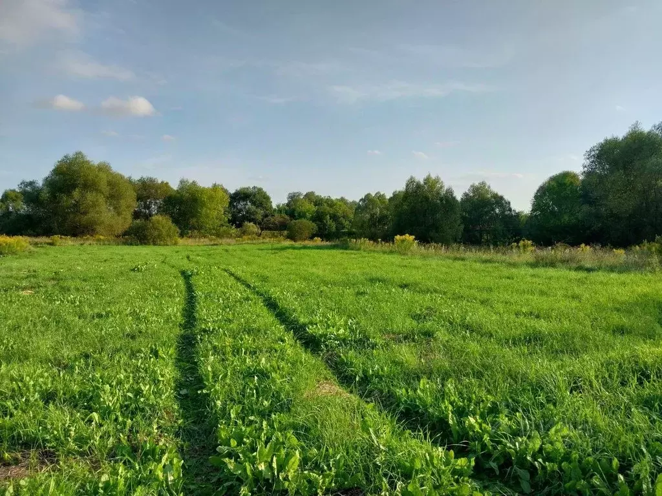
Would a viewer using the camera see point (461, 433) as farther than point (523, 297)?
No

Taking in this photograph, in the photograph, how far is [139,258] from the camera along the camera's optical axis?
20219mm

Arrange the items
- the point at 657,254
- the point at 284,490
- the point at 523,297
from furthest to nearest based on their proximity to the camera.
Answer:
the point at 657,254 > the point at 523,297 > the point at 284,490

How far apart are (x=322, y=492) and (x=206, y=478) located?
0.97 m

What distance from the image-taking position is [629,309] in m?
7.01

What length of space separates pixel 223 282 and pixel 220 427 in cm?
836

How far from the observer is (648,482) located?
2.46 meters

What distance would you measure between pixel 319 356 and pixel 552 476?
3109mm

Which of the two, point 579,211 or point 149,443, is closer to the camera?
point 149,443

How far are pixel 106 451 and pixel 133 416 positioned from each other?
1.72ft

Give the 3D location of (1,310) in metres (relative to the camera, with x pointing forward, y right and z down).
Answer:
(7.98, -6.98, 1.32)

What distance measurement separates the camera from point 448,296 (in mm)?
8844

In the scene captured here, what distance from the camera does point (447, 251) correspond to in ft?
70.8

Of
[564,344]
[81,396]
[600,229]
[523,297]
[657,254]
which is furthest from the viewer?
[600,229]

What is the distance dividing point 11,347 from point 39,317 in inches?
80.7

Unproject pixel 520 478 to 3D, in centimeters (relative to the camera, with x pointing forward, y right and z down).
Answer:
(275, 139, 168)

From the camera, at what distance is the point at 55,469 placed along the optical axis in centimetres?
304

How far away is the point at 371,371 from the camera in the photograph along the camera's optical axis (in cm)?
453

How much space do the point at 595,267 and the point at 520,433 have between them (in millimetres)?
13907

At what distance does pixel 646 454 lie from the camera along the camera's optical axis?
2699 millimetres

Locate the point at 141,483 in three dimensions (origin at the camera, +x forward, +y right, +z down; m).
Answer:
(2.79, -1.41, 1.75)

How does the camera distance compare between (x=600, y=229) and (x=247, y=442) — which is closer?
(x=247, y=442)

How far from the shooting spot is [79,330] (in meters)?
6.42
